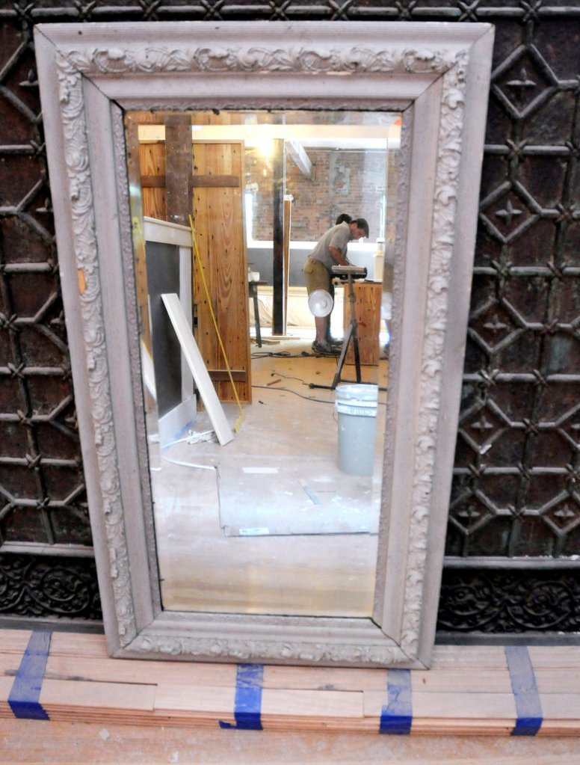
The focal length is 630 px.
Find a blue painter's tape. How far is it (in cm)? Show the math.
Position in the image: (31, 679)
Endpoints: (23, 719), (39, 632)
Apparent size = sqrt((39 - 23)^2 + (719 - 632)^2) = 88 px
Actual size: about 14.1 cm
Depth = focal length * actual size / apparent size = 630 * 14.1 / 88 = 100.9 cm
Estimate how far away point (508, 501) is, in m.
0.997
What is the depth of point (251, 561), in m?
1.098
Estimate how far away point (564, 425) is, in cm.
96.4
